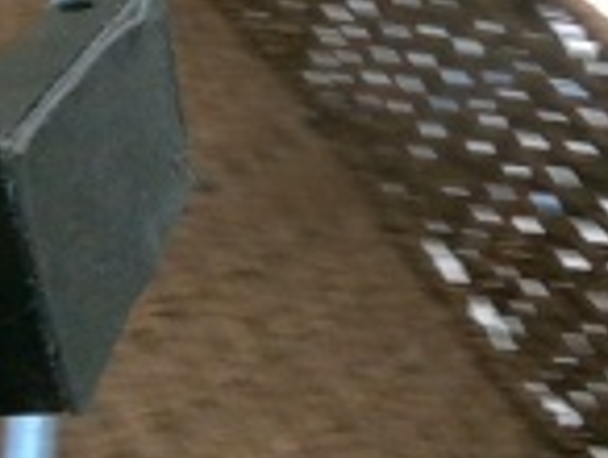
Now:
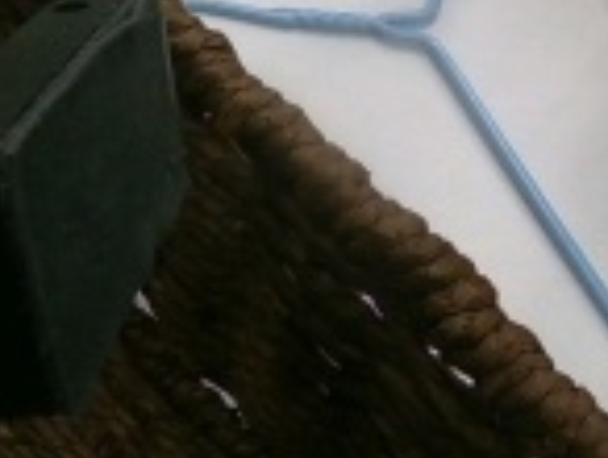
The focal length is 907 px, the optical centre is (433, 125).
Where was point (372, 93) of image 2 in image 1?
out of view
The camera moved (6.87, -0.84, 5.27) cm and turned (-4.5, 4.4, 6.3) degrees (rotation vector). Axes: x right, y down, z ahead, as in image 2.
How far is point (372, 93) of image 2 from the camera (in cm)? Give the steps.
Match in image 1: out of view, so can't triangulate
Depth ≈ 28.1 cm
